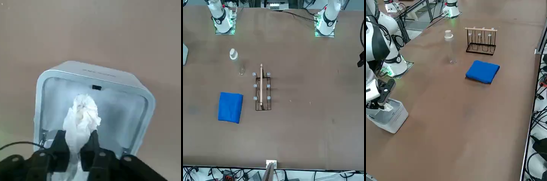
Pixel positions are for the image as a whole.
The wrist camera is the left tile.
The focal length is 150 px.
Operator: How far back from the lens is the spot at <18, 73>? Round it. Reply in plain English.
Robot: The distance between the lens and the spot at <18, 73> is 30 centimeters.
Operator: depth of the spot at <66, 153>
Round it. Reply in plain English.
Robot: The range from the camera to the spot at <66, 153> is 11 centimeters.
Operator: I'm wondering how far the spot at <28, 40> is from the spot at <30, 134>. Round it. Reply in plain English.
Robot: The Euclidean distance from the spot at <30, 134> to the spot at <28, 40> measures 22 centimeters.
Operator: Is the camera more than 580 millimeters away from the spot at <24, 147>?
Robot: no
